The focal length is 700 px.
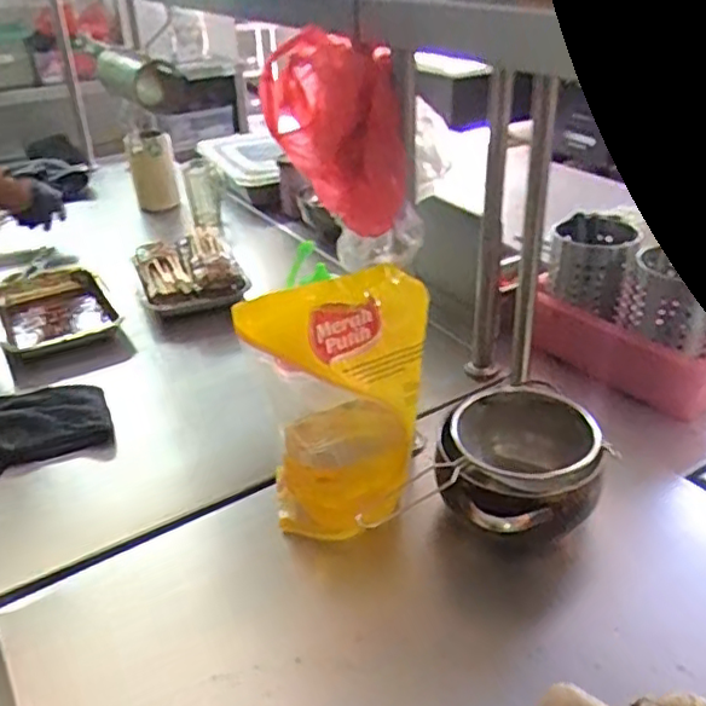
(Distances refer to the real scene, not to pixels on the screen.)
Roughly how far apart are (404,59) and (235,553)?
52.9 cm

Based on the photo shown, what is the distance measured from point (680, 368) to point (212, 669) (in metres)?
0.690

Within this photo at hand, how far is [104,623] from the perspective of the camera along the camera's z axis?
0.674 m

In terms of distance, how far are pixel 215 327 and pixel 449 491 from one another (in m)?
0.604

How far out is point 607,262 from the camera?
99.9cm

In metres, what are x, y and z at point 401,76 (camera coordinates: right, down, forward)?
(0.046, -0.258, 0.654)

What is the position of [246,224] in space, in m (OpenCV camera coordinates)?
(-0.254, -0.306, 1.660)

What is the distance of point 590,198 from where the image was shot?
5.307 feet

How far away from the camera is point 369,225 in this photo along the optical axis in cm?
72.9

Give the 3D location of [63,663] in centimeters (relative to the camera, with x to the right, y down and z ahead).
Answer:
(-26.5, 28.3, 63.9)

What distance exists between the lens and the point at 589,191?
1610 mm

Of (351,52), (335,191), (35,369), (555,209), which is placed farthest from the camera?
(555,209)

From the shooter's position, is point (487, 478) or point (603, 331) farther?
point (603, 331)

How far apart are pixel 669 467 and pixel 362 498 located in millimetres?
404

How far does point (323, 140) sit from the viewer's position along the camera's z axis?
682 millimetres

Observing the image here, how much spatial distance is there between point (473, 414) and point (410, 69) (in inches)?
14.73

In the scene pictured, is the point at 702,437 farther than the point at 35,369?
No

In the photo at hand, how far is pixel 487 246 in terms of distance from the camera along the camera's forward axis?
0.957 m

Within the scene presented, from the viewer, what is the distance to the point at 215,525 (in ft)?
2.567

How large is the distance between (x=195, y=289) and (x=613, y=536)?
769 millimetres

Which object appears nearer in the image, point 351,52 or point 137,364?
point 351,52

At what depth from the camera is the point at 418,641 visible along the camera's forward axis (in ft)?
2.507

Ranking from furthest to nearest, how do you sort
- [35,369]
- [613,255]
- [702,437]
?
[35,369]
[613,255]
[702,437]
